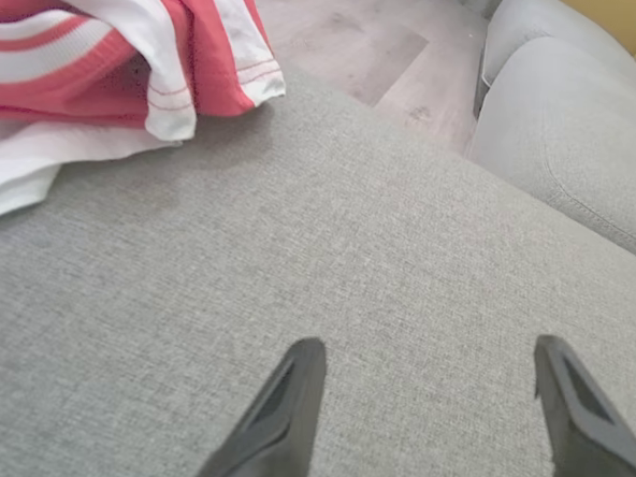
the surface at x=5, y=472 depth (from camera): 5.2 inches.
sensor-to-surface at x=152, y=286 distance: 7.2 inches.
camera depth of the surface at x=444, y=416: 6.9 inches.
